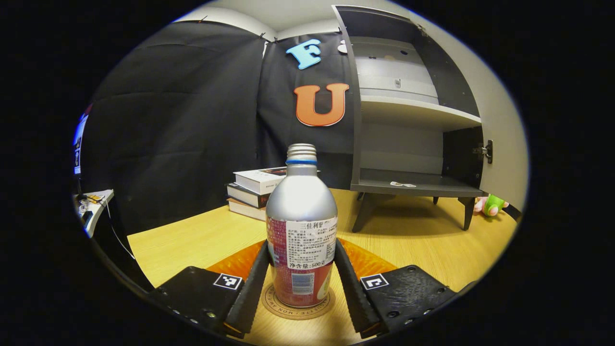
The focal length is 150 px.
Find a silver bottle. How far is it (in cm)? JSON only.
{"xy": [301, 226], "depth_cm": 9.8}
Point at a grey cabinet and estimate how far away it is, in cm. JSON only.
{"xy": [408, 110], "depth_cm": 25.3}
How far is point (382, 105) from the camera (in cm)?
25.7
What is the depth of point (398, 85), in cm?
41.4
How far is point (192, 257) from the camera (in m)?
0.179
